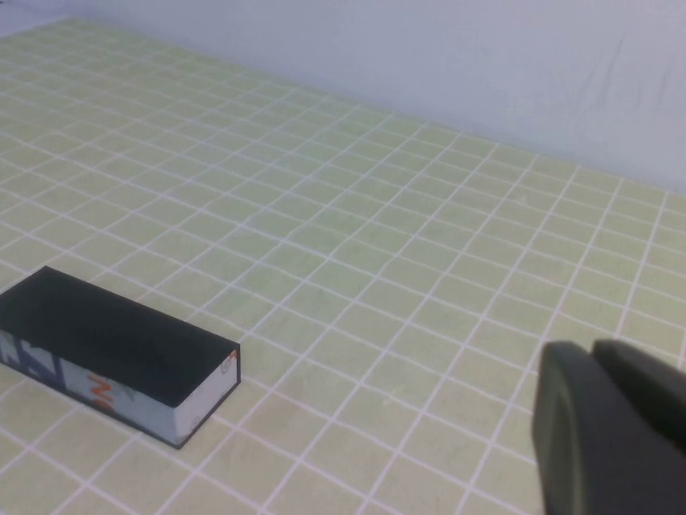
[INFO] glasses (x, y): Can't see any glasses
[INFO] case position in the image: x=108, y=351
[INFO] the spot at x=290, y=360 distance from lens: 0.507 metres
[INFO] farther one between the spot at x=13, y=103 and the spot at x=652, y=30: The spot at x=13, y=103
